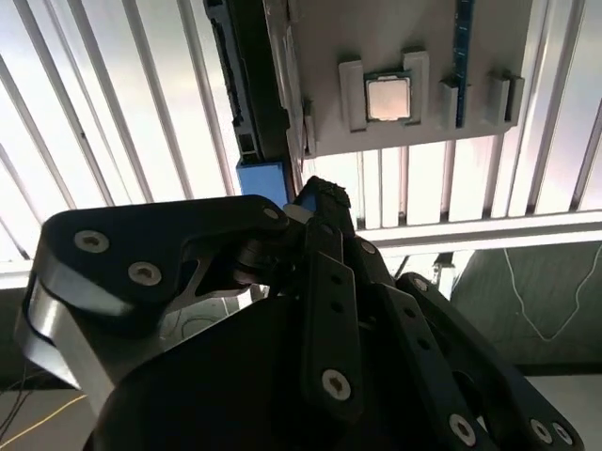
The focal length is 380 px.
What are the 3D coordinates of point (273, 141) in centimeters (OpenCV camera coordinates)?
(-1.1, -3.5, 16.1)

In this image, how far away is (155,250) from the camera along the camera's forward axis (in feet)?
0.257

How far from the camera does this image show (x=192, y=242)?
8.8cm

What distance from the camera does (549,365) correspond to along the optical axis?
1741 mm

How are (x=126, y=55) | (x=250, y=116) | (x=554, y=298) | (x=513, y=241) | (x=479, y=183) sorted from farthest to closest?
(x=554, y=298), (x=513, y=241), (x=479, y=183), (x=126, y=55), (x=250, y=116)

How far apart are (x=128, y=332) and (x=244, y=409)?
0.026 m

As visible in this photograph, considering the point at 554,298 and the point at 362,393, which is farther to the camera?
the point at 554,298

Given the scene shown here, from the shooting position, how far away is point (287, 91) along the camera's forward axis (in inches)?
6.56

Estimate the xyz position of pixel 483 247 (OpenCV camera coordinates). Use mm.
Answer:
(185, 24, 373)

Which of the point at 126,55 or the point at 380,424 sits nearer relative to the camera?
the point at 380,424

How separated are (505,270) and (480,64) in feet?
4.475

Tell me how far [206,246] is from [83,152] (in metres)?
0.305

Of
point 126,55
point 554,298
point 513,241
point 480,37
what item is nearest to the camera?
point 480,37

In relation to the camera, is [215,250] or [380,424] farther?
[215,250]

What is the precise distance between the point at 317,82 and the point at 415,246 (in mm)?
189

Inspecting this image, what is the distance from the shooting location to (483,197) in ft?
1.136

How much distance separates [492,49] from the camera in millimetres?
270

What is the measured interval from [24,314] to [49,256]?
0.070ft

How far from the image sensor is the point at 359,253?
12.2cm

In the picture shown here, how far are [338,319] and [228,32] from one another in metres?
0.115

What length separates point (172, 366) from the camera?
0.062m

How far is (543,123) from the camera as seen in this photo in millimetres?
308

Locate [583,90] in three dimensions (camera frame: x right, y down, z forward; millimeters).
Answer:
(226, -106, 293)
